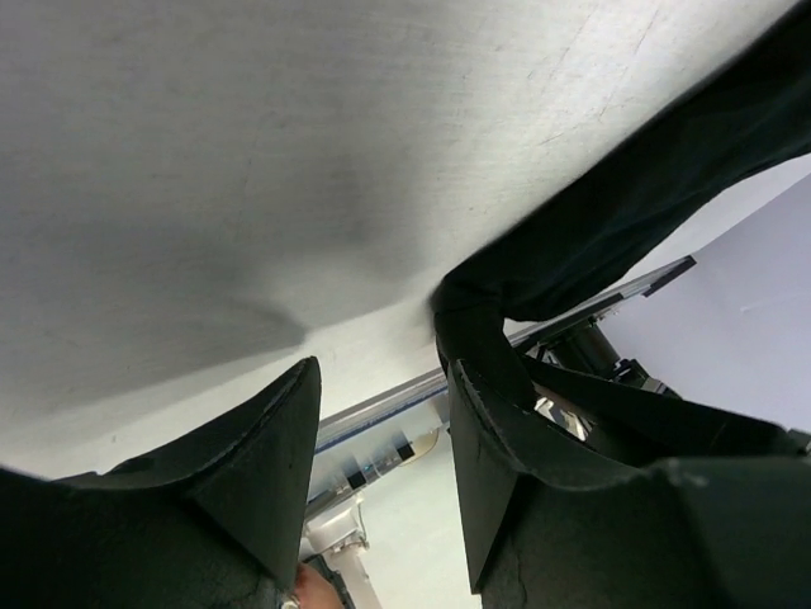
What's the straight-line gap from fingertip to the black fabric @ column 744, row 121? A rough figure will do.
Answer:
5 in
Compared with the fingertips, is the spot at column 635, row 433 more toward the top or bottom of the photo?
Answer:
bottom
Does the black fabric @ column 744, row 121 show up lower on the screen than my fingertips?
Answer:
no
